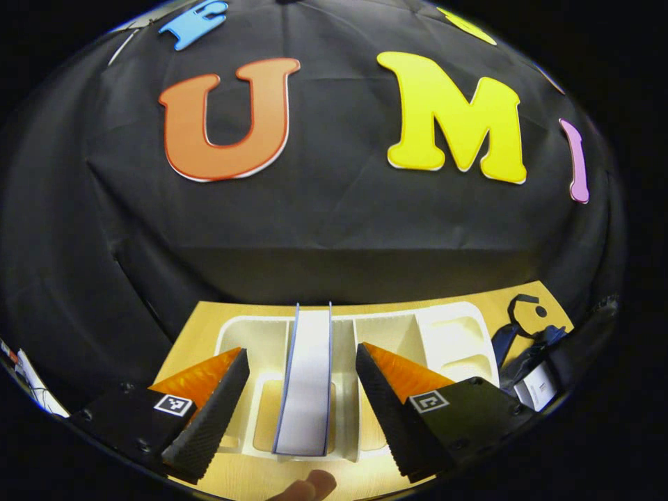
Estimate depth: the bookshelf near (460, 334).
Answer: Maybe 26.2 cm.
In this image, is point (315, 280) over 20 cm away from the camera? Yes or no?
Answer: Yes
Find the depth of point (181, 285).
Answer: Close to 49.5 cm.
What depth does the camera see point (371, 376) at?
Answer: Somewhere near 11.2 cm.
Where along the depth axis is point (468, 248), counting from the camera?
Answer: Around 45.3 cm.
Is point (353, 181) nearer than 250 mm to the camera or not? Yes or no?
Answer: No
